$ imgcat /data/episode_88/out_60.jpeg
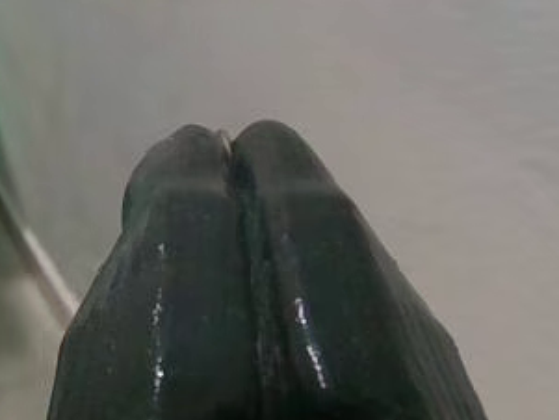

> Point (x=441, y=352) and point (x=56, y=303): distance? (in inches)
45.6
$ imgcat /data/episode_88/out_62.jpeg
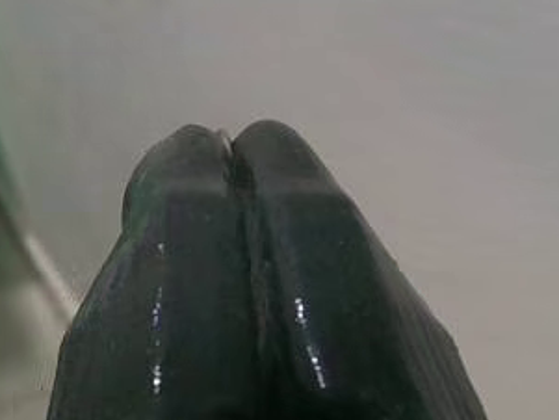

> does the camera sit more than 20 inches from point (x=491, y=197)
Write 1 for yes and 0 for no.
0
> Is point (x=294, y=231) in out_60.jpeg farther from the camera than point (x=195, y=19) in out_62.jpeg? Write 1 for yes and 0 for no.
0
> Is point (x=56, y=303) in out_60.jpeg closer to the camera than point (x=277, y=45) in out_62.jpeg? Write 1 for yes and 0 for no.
0
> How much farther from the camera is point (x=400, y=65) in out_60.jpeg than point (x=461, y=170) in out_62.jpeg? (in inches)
2.0
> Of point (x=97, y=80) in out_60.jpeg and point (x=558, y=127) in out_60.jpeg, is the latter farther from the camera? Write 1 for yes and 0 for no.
0
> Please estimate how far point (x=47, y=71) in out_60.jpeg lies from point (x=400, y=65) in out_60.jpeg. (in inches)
23.5
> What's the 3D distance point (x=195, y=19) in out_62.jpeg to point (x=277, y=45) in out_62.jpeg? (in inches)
3.2
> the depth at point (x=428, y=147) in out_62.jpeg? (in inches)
12.7
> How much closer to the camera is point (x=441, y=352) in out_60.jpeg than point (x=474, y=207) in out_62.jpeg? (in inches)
9.7
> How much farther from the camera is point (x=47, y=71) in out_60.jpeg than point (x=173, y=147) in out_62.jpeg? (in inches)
30.0
